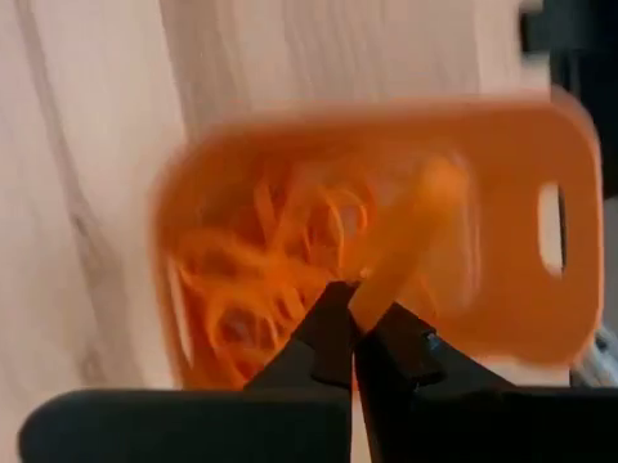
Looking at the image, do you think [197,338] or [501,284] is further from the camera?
[501,284]

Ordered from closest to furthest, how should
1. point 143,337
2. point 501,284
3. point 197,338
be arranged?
point 197,338 → point 143,337 → point 501,284

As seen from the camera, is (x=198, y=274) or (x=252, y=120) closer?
(x=198, y=274)

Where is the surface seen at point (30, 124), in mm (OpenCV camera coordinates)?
(-97, -37, 144)

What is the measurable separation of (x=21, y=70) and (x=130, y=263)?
7.6 cm

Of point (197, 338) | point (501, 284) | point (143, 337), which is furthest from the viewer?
point (501, 284)

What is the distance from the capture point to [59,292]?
0.151 metres

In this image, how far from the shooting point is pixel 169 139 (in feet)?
0.520

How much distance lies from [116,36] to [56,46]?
2.0cm

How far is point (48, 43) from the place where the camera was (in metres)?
0.143

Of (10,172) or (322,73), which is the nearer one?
(10,172)

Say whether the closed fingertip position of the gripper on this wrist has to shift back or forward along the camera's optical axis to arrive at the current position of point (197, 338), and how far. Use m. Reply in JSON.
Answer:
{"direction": "forward", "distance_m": 0.033}

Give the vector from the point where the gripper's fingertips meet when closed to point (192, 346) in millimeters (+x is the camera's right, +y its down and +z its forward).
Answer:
(-50, 19, 32)

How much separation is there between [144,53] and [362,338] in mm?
132

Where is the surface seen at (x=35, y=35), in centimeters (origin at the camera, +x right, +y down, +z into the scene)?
(-9.4, -6.7, 14.2)

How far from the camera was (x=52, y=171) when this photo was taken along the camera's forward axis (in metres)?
0.147

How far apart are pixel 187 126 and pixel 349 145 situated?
0.216ft

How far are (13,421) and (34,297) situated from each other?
0.047m

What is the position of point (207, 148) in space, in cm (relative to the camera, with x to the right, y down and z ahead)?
(-3.9, -3.2, 16.2)

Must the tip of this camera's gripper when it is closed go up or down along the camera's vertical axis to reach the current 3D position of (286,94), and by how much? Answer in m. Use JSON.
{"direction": "up", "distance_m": 0.076}

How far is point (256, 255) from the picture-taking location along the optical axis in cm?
15.2

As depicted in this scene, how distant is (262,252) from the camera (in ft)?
0.509

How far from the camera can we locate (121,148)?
6.04 inches

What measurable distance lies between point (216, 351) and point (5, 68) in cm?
12.0

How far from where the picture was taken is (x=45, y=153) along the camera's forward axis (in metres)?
0.146

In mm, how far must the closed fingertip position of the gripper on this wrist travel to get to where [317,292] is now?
45

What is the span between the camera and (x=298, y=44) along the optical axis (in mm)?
170
